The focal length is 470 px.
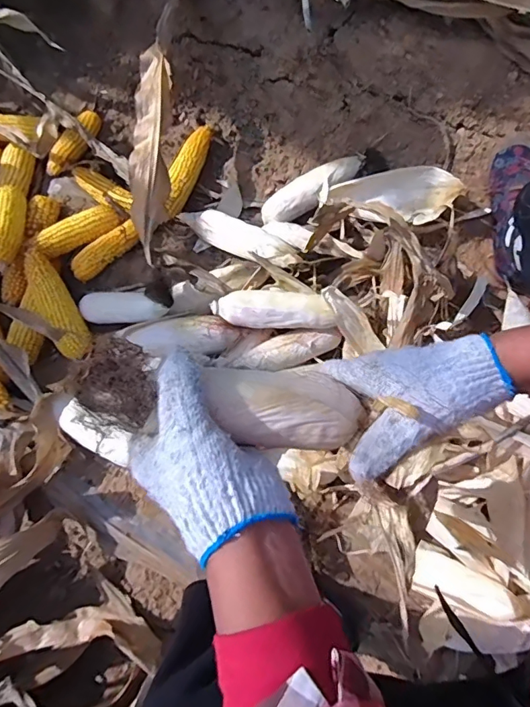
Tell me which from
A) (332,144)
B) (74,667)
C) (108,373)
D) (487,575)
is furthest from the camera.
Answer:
(332,144)

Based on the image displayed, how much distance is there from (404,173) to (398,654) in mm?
716

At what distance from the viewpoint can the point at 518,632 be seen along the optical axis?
2.076ft

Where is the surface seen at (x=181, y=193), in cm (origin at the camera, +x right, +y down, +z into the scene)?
(-14.9, -28.7, 81.7)

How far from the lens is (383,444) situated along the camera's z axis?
1.066ft

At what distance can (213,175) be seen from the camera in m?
0.859

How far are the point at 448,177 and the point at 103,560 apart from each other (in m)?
0.798

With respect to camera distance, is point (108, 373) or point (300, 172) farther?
point (300, 172)

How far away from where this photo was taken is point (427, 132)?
0.768 metres

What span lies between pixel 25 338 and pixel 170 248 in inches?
10.89

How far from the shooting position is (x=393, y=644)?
69.7cm

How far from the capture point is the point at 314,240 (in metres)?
0.752

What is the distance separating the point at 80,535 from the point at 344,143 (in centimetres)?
78.4

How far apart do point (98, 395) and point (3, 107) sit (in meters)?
0.876

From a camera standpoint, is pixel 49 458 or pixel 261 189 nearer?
pixel 49 458

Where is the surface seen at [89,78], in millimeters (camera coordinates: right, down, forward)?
(-349, -549, 893)

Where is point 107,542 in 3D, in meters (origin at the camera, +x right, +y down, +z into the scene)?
(-0.239, 0.282, 0.750)

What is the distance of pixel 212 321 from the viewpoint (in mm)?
714

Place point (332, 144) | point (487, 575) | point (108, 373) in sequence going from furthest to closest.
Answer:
point (332, 144) > point (487, 575) > point (108, 373)

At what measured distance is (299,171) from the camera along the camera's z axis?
834 mm

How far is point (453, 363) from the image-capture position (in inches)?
12.63

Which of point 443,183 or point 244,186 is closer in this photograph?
point 443,183

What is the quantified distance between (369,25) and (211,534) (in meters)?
0.855
